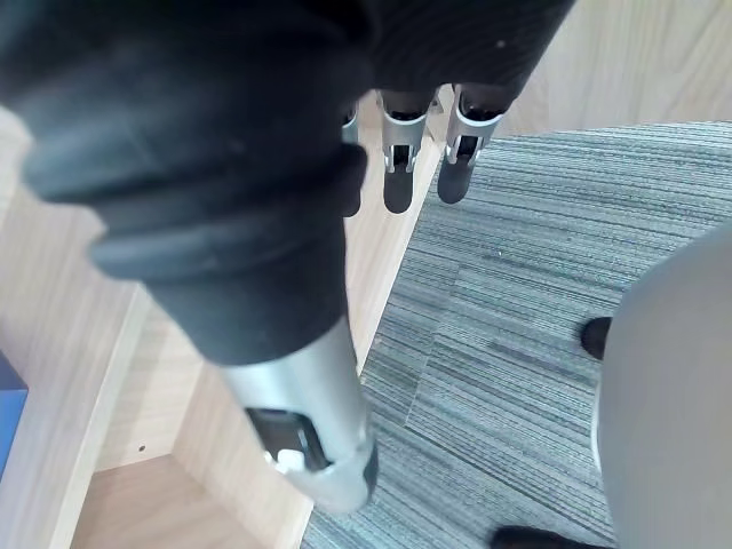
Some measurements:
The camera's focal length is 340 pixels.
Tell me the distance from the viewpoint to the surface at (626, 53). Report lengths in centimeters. About 37.8cm.
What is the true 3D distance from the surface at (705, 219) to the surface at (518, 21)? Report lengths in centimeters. About 61.5cm.
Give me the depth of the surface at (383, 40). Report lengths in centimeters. About 6.1cm.
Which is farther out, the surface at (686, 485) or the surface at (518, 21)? The surface at (686, 485).
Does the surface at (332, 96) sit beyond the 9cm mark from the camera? No.
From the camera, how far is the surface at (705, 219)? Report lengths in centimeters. About 47.2cm.
